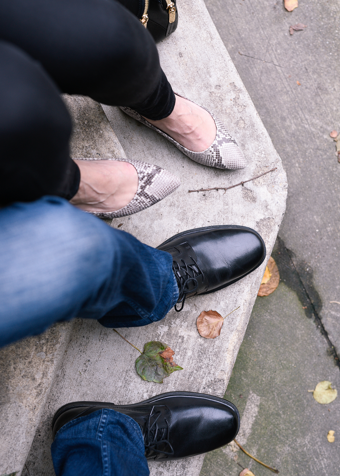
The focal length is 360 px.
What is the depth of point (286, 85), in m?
0.76
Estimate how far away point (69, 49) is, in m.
0.38
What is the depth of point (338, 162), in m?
0.74
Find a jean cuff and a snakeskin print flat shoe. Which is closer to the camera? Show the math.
Jean cuff: pixel (154, 315), depth ≈ 51.1 cm
Snakeskin print flat shoe: pixel (213, 153), depth ≈ 61.5 cm
Depths: 51.1 < 61.5
Closer: jean cuff
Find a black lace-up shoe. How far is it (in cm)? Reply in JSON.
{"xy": [170, 422], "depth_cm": 57.7}
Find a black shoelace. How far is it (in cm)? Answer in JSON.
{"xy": [185, 279], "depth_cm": 58.6}
